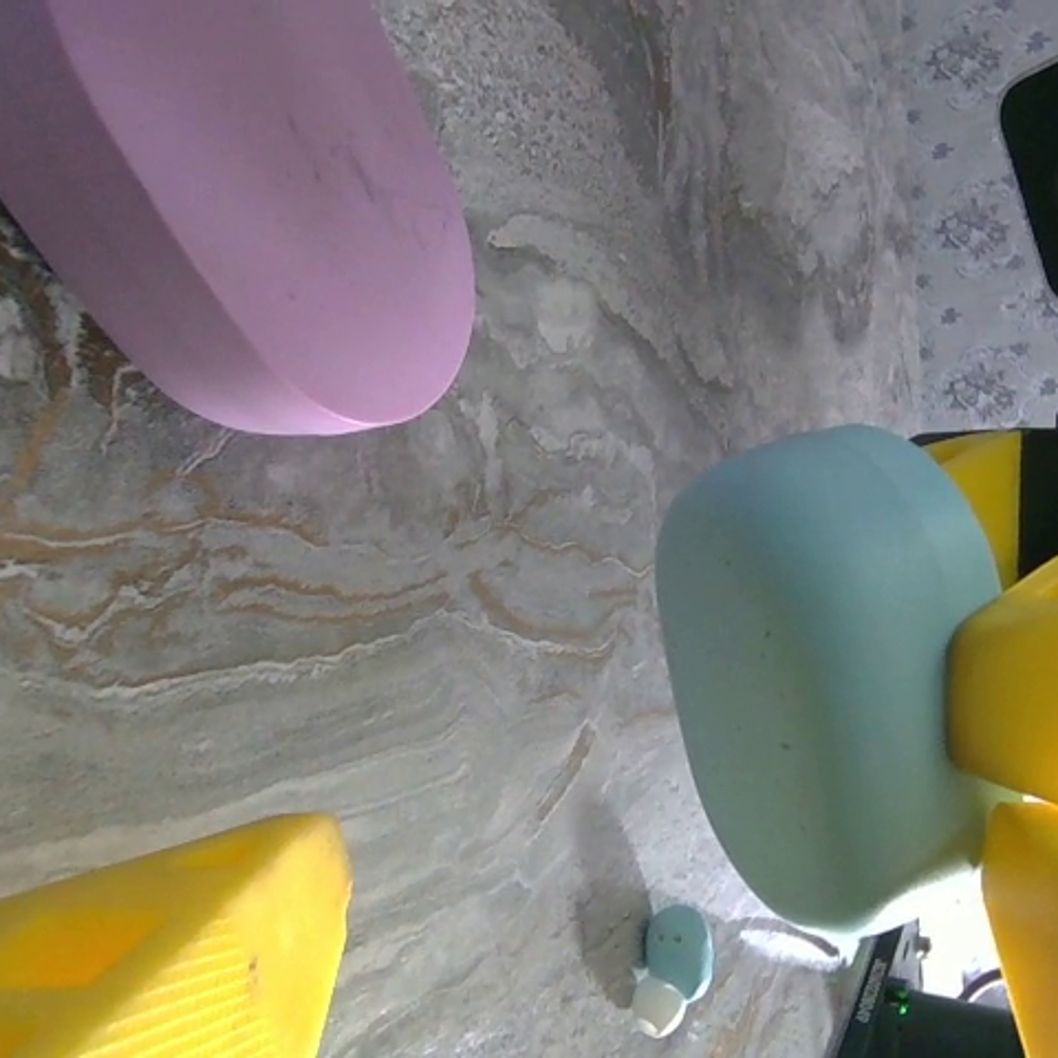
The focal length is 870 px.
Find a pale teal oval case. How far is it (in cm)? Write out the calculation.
Location: (825, 563)
Endpoints: (796, 438), (889, 903)
Apparent size = √((889 − 796)² + (903 − 438)²) = 474 px
Actual size ≈ 5.0 cm
Distance from the camera = focal length × actual size ÷ apparent size = 870 × 5.0 ÷ 474 = 9.2 cm
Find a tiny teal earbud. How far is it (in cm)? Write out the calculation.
Location: (677, 935)
Endpoints: (646, 967), (711, 979)
Apparent size = √((711 − 646)² + (979 − 967)²) = 66 px
Actual size ≈ 1.5 cm
Distance from the camera = focal length × actual size ÷ apparent size = 870 × 1.5 ÷ 66 = 19.8 cm
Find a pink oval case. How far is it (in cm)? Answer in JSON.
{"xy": [223, 166], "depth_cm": 7.7}
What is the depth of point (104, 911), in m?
0.070
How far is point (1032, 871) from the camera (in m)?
0.081
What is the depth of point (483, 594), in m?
0.151
